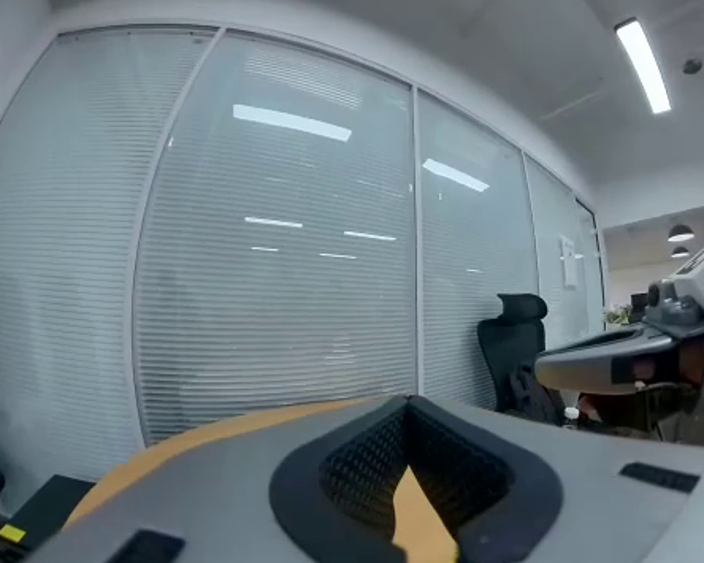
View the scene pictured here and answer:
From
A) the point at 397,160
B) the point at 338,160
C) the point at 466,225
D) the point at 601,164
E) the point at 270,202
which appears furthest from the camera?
the point at 601,164

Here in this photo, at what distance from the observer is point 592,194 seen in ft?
7.255

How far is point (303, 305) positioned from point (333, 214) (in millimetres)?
370

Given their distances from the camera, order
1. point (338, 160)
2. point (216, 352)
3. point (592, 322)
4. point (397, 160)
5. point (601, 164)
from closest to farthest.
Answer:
1. point (216, 352)
2. point (338, 160)
3. point (397, 160)
4. point (592, 322)
5. point (601, 164)

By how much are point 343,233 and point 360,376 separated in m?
0.568

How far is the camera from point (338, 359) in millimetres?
894

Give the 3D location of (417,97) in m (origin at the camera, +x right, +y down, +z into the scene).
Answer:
(0.341, -1.102, 1.177)

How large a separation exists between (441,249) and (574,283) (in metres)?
1.755

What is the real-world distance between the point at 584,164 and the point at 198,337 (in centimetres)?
442.3

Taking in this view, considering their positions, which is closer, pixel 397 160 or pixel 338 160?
pixel 338 160

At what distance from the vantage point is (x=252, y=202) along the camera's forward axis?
0.852m

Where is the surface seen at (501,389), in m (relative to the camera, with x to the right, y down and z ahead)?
(0.726, 0.553, 0.979)

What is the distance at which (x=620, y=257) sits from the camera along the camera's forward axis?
2.178 m

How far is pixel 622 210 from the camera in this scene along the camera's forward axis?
1901mm

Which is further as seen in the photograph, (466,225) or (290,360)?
(466,225)

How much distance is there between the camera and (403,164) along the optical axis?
1084mm

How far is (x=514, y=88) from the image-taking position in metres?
1.608

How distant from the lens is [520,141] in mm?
1548

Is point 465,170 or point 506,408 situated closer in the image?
point 506,408

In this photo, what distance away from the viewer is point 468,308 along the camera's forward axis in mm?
1124

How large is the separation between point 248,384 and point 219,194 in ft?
2.185

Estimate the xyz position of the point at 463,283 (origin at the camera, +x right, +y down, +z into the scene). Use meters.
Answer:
(0.568, 0.008, 1.131)

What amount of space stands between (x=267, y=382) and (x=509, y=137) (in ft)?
7.364
